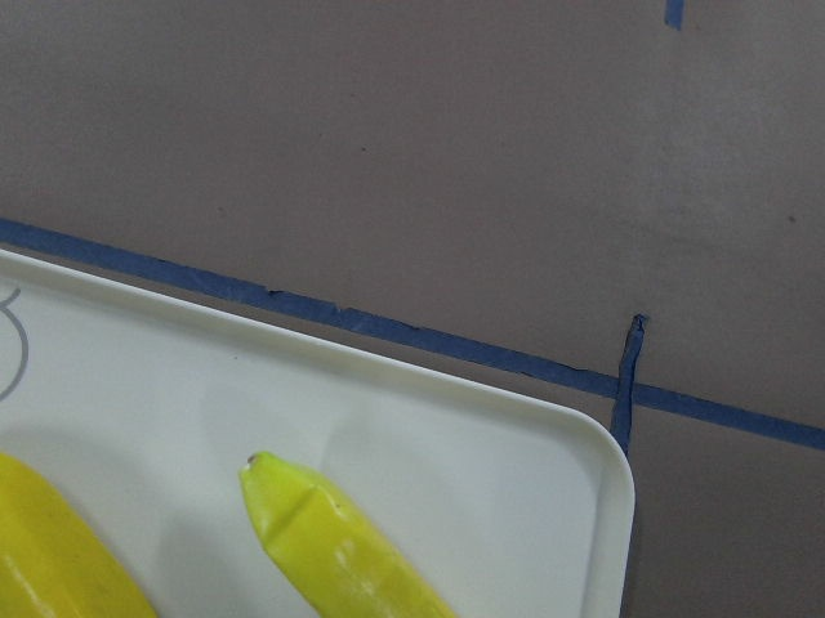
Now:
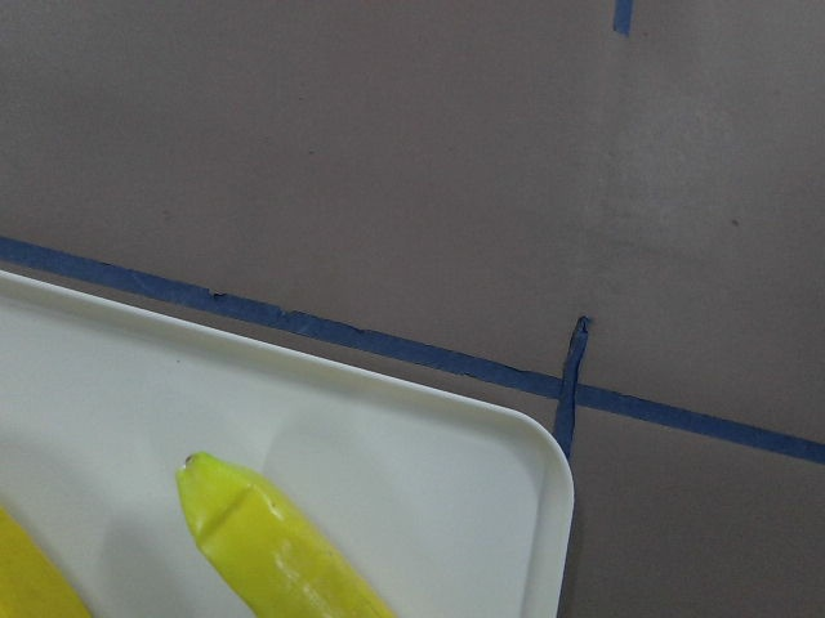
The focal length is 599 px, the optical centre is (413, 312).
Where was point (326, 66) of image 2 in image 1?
[377, 62]
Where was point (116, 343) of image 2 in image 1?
[174, 340]
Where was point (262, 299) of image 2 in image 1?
[317, 296]
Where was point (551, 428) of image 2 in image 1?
[609, 427]
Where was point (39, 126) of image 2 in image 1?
[95, 124]
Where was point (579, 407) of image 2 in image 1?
[636, 406]
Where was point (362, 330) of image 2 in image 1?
[417, 327]
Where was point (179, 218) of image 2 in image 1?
[234, 215]
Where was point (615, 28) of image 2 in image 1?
[667, 22]
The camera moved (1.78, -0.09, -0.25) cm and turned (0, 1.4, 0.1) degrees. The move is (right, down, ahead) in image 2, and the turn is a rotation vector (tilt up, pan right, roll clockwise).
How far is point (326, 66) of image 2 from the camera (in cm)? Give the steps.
Same point in image 1: (377, 62)
Lens distortion: small
With the camera's turn undone = (377, 62) rotated by (0, -1.4, -0.1) degrees = (362, 62)
Disparity in x = 362 - 326 = 36 px
Pixels from centre = 362 - 413 = -51 px
Depth = (focal length * move right - pixels from centre * move ahead) / disparity = (599 * 1.78 - (-51) * (-0.25)) / 36 = (1066.22 - 12.75) / 36 = 1053.47 / 36 = 29.3 cm
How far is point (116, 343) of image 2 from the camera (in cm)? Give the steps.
Same point in image 1: (174, 340)
Lens distortion: small
With the camera's turn undone = (174, 340) rotated by (0, -1.4, -0.1) degrees = (157, 341)
Disparity in x = 157 - 116 = 41 px
Pixels from centre = 157 - 413 = -256 px
Depth = (focal length * move right - pixels from centre * move ahead) / disparity = (599 * 1.78 - (-256) * (-0.25)) / 41 = (1066.22 - 64) / 41 = 1002.22 / 41 = 24.4 cm
